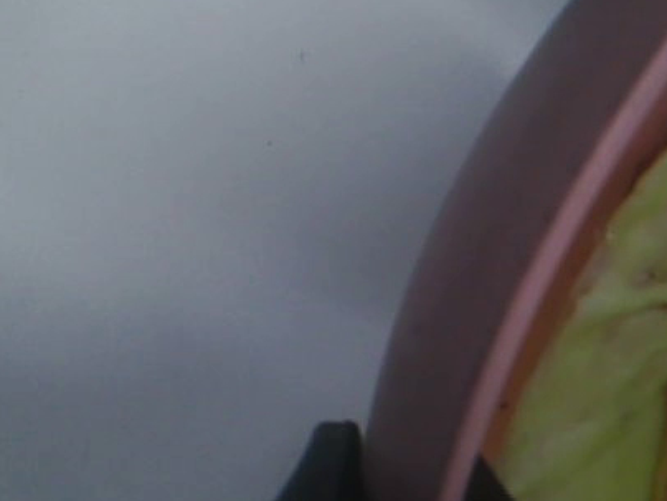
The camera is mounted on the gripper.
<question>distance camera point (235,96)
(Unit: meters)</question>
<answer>0.241 metres.</answer>
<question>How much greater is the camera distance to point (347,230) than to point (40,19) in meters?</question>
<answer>0.066 metres.</answer>
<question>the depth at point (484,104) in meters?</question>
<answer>0.291 metres.</answer>
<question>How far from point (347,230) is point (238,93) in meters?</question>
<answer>0.060 metres.</answer>
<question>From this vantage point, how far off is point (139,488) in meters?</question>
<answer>0.262 metres.</answer>
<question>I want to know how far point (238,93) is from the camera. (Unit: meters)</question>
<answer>0.241 metres.</answer>
